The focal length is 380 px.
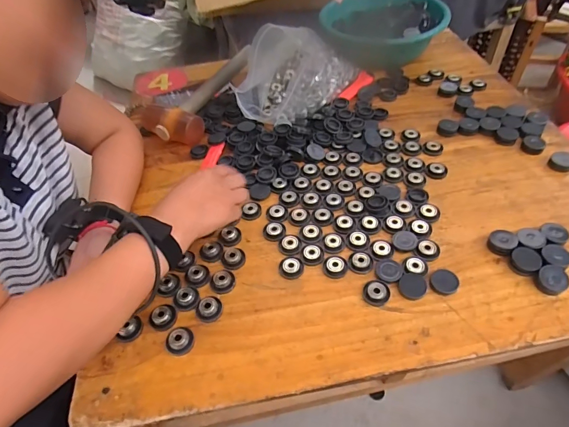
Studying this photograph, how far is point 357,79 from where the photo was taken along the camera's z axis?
771mm

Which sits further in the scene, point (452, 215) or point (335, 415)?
point (335, 415)

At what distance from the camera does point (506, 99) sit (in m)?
0.69

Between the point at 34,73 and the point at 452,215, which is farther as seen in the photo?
the point at 452,215

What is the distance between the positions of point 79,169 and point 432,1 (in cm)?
78.8

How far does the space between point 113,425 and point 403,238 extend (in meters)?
0.40

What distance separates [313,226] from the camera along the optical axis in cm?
53.7

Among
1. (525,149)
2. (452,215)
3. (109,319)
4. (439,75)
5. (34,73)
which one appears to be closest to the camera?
(109,319)

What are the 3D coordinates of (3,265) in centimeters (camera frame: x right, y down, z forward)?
(-32.4, 6.0, 43.6)

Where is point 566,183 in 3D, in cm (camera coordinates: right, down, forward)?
(41.3, -4.4, 55.5)

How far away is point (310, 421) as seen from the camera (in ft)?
2.69

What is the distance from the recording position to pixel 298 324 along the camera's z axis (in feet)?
1.48

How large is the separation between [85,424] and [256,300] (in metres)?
0.22

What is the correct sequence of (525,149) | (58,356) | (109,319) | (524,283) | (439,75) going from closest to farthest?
(58,356) → (109,319) → (524,283) → (525,149) → (439,75)

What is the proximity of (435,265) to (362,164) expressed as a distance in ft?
0.68

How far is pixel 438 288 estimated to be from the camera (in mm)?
462

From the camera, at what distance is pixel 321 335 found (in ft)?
1.44

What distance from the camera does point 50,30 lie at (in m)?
0.41

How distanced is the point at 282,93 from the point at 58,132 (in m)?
0.39

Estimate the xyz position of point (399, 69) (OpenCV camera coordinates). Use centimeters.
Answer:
(23.8, -29.7, 77.9)

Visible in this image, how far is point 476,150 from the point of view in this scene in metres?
0.62

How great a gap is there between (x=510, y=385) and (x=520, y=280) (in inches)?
18.91

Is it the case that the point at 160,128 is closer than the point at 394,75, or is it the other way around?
the point at 160,128
